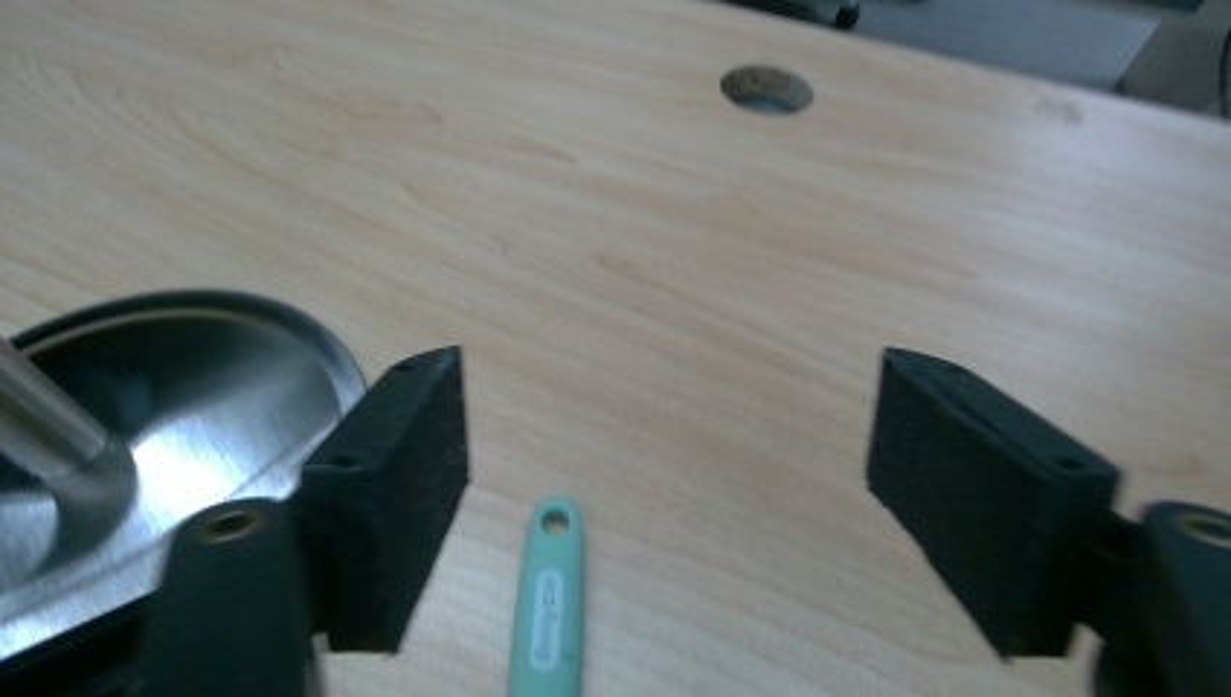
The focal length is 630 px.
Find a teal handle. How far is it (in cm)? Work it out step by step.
Location: (544, 660)
Opposite edges: (518, 596), (582, 596)
Span in pixels = 582 - 518 = 64 px
Actual span ≈ 1.6 cm
Depth = focal length · actual span / span in pixels = 630 · 1.6 / 64 = 15.8 cm
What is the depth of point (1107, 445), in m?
0.207
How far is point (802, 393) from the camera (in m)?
0.214
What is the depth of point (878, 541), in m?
0.183
